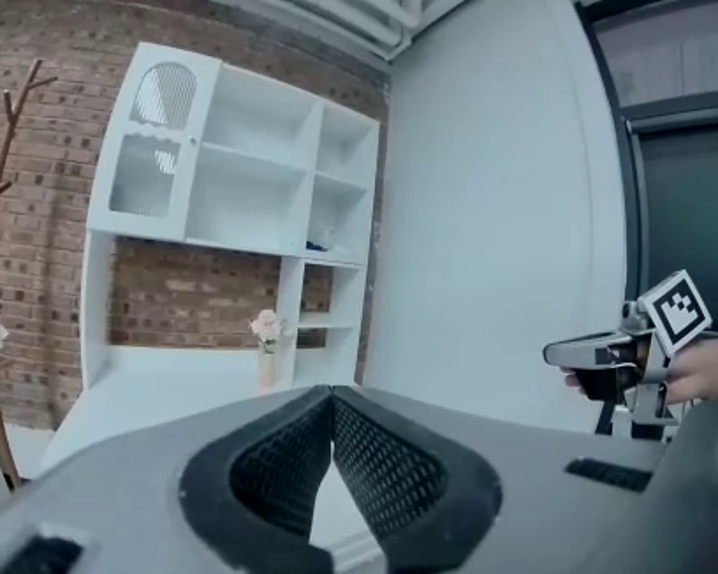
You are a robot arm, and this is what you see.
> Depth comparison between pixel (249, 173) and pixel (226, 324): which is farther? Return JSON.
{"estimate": "pixel (226, 324)"}
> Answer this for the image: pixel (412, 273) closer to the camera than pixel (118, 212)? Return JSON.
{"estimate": false}
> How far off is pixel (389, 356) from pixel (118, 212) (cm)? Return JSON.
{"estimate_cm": 133.9}
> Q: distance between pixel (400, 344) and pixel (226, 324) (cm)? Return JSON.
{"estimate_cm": 85.4}
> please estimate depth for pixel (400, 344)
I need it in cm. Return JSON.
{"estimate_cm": 137.8}
